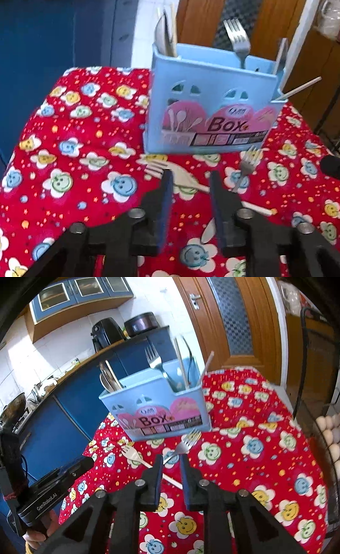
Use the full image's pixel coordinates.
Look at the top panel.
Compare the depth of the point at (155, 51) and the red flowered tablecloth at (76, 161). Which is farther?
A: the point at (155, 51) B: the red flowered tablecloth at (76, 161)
B
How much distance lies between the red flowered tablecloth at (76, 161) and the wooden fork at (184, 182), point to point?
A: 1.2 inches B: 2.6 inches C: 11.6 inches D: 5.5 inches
D
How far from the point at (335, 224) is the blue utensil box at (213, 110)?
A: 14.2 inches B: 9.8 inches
B
